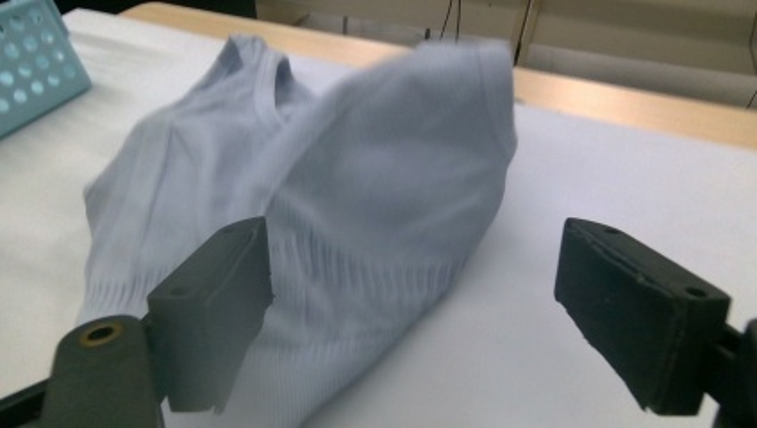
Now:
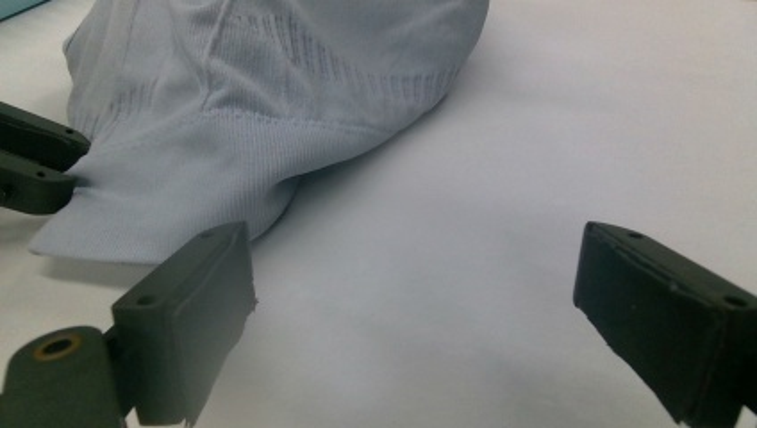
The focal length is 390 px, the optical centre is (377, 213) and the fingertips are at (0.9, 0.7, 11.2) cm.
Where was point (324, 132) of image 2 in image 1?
[340, 355]
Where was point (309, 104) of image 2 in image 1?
[327, 323]
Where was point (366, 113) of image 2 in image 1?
[382, 319]
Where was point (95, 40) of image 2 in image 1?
[117, 196]
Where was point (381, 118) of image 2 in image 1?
[395, 321]
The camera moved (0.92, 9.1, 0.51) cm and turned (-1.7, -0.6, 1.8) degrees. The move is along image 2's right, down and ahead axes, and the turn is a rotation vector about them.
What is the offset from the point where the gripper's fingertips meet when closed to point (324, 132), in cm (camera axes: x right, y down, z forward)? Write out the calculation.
Same point in image 1: (340, 355)
Lens distortion: small
Corrected for the turn = (340, 355) rotated by (1.7, 0.6, -1.8) degrees = (349, 343)
Shift in y = 343 − 132 = 211 px
Pixels from centre = 343 − 213 = 130 px
Depth = (focal length × move down − pixels from centre × move ahead) / shift = (390 × 9.1 − 130 × 0.51) / 211 = (3549 − 66.3) / 211 = 3482.7 / 211 = 16.5 cm
Right of the camera = (x − centre x) × depth / focal length = (324 − 377) × 16.5 / 390 = -2.2 cm
Down from the camera = (y − centre y) × depth / focal length = (132 − 213) × 16.5 / 390 = -3.4 cm
From the fingertips = (right, down, depth) − fingertips = (-2.2, -3.4, 16.5) − (0.9, 0.7, 11.2) = (-3.1, -4.1, 5.3) cm
Would the fingertips close on that exact spot? no
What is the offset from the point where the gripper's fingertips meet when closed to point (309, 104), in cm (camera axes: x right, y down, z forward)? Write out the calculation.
Same point in image 1: (327, 323)
Lens distortion: small
Corrected for the turn = (327, 323) rotated by (1.7, 0.6, -1.8) degrees = (335, 312)
Shift in y = 312 − 104 = 208 px
Pixels from centre = 312 − 213 = 99 px
Depth = (focal length × move down − pixels from centre × move ahead) / shift = (390 × 9.1 − 99 × 0.51) / 208 = (3549 − 50.49) / 208 = 3498.51 / 208 = 16.8 cm
Right of the camera = (x − centre x) × depth / focal length = (309 − 377) × 16.8 / 390 = -2.9 cm
Down from the camera = (y − centre y) × depth / focal length = (104 − 213) × 16.8 / 390 = -4.7 cm
From the fingertips = (right, down, depth) − fingertips = (-2.9, -4.7, 16.8) − (0.9, 0.7, 11.2) = (-3.8, -5.4, 5.6) cm
Would the fingertips close on that exact spot? no
